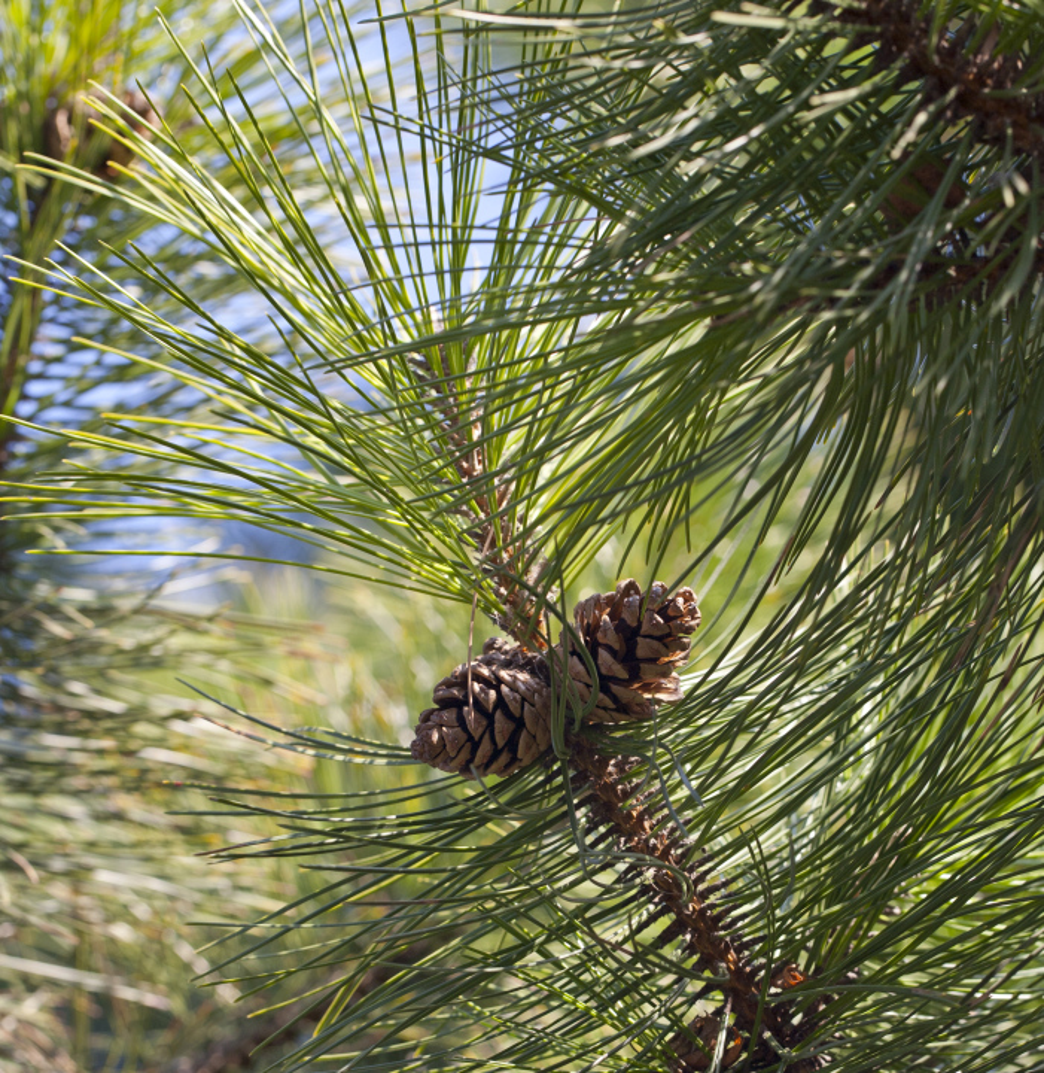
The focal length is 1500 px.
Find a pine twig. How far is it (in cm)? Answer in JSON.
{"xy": [694, 923], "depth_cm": 62.1}
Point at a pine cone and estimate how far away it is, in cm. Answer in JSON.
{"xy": [489, 714], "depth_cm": 61.6}
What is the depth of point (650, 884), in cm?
62.6
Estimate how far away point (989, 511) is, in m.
0.61
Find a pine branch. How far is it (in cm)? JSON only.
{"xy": [486, 499], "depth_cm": 68.3}
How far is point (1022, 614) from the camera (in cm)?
61.8
